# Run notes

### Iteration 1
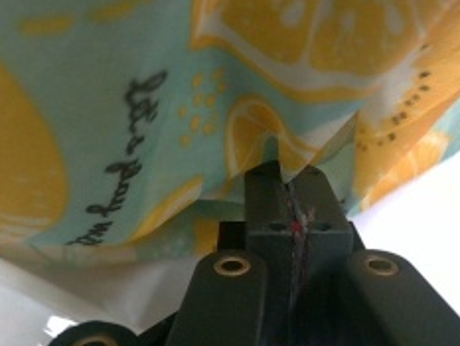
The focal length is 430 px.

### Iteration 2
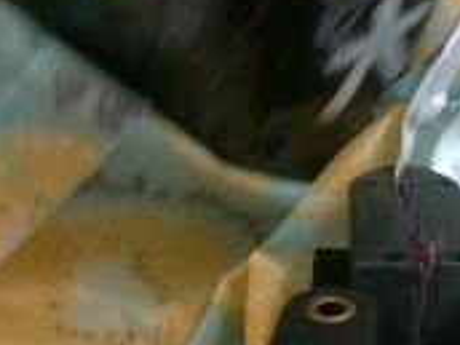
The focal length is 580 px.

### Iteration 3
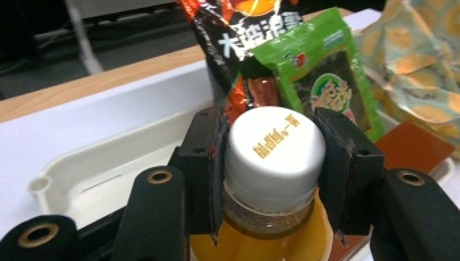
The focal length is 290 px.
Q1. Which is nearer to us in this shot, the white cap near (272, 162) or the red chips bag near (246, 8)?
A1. the white cap

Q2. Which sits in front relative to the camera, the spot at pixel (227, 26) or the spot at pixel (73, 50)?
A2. the spot at pixel (227, 26)

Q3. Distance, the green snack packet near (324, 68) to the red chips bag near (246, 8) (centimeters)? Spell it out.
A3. nine centimetres

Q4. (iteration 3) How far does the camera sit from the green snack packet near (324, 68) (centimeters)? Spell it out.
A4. twenty-six centimetres

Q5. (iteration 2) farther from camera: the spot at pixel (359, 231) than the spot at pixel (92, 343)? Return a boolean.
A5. false

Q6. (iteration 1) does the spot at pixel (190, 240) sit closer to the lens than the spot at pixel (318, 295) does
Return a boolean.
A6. false

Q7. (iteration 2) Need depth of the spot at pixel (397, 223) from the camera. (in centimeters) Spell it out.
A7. nine centimetres

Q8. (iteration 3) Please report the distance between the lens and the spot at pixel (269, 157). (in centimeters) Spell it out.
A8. eight centimetres

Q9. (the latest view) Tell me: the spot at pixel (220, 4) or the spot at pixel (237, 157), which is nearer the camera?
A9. the spot at pixel (237, 157)

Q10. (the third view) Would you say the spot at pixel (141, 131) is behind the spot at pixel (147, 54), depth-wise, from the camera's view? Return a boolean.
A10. false

